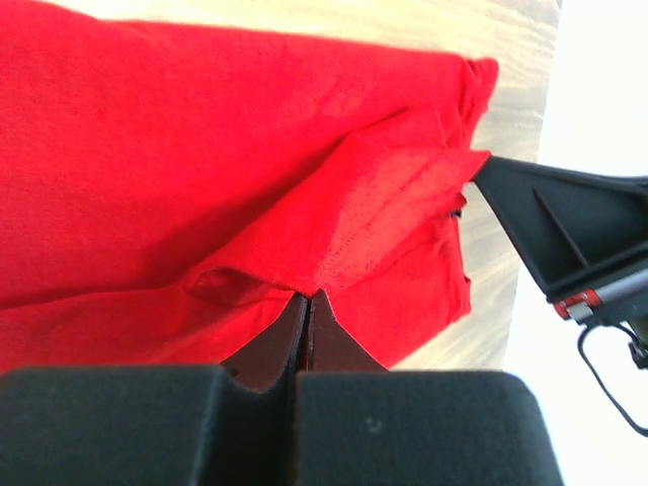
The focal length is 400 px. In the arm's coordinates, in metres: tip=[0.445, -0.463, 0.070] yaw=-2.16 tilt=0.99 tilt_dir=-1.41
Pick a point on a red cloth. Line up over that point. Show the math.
Red cloth: pixel (196, 174)
Spot straight below the gripper: (272, 284)
Offset right in the image ≈ -0.021 m
Offset up in the image ≈ 0.045 m
Image right, in the arm's axes = (cos(yaw), sin(yaw)) = (cos(-2.16), sin(-2.16)) = (-0.556, -0.831)
Image up, in the arm's axes = (-sin(yaw), cos(yaw)) = (0.831, -0.556)
Move = offset right × image right + offset up × image up = -0.021 × (-0.556, -0.831) + 0.045 × (0.831, -0.556) = (0.049, -0.008) m
Target = tip + move = (0.445, -0.463) + (0.049, -0.008) = (0.494, -0.471) m
Length of the move = √(0.049² + (-0.008)²) = 0.050 m
Lined up before moving (within 0.02 m)? 0.050 ≥ 0.02, so no
